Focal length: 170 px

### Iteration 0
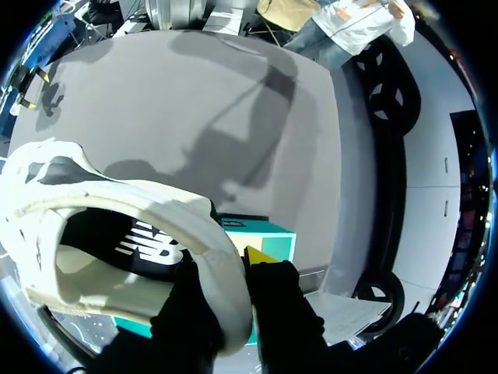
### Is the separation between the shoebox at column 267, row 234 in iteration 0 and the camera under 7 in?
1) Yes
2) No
2

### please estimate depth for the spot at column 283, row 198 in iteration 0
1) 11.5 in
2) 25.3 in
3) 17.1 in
3


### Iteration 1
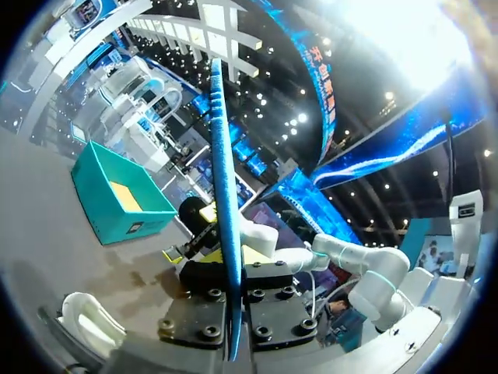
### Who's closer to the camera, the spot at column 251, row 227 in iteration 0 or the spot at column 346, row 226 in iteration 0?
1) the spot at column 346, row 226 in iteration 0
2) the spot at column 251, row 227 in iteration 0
2

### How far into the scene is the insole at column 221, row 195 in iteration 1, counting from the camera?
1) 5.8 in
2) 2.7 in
2

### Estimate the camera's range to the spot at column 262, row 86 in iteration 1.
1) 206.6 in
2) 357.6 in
1

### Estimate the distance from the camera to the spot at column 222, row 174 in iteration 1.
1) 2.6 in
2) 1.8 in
1

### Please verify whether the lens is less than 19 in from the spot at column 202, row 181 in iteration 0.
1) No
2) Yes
2

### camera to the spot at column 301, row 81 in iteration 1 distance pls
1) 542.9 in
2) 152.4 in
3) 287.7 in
2

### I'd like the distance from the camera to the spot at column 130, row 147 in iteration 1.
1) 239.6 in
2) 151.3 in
2

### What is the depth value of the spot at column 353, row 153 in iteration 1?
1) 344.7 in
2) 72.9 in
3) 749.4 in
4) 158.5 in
4

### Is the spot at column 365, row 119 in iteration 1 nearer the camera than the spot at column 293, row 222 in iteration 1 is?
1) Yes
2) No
2

